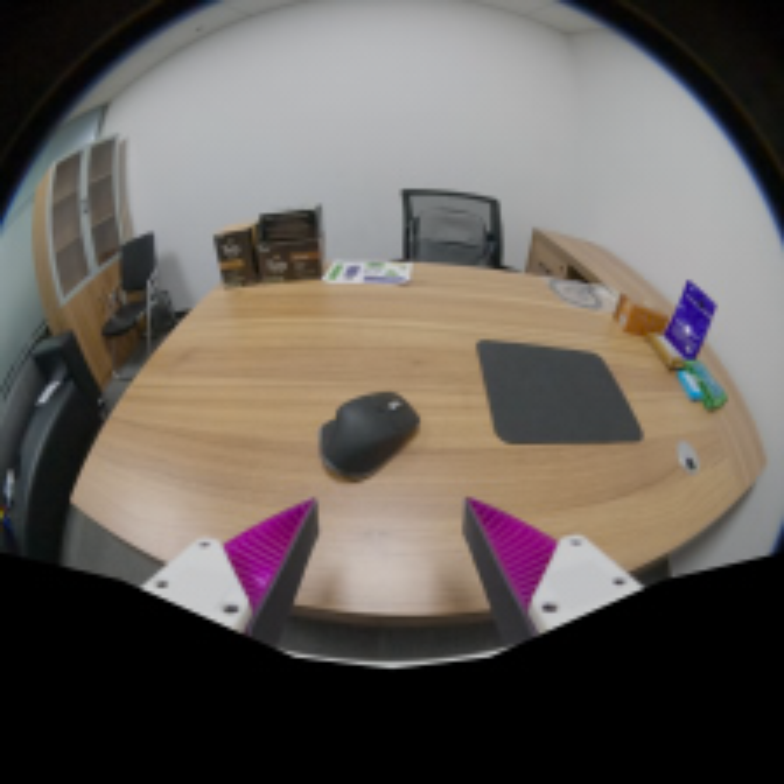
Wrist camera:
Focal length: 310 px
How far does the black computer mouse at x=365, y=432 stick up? Its top is 5.0 centimetres up.
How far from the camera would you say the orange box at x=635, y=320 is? 53.5 centimetres or so.
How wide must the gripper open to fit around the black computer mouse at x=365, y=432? Probably around 7.1 centimetres.
